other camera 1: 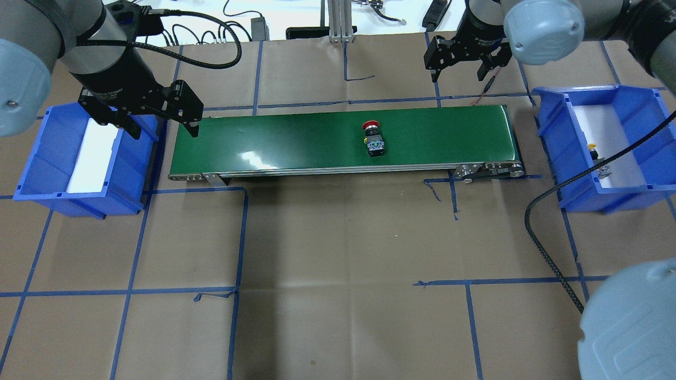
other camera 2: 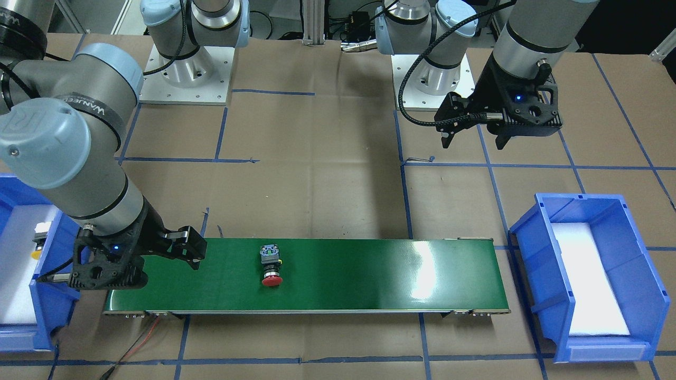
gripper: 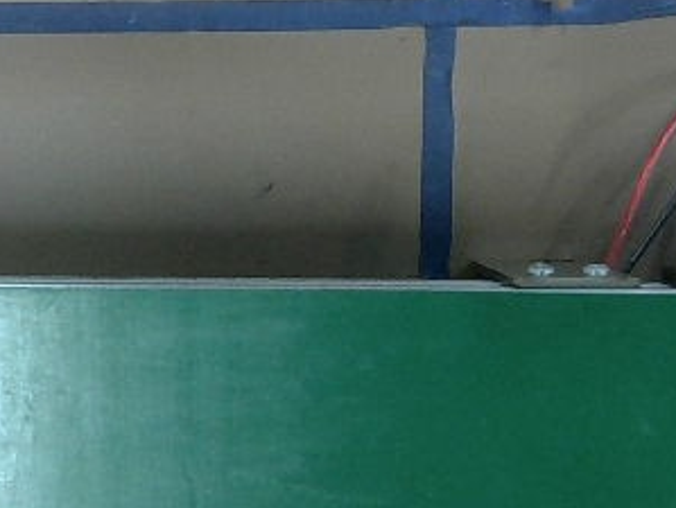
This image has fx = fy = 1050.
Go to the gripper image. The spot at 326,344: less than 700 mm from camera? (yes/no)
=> Yes.
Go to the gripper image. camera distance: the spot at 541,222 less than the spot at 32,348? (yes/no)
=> No.
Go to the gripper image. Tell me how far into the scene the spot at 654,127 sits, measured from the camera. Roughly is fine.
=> Around 344 mm.
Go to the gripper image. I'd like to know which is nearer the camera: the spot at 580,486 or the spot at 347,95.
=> The spot at 580,486.
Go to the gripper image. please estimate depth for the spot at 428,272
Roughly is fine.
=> Around 348 mm.
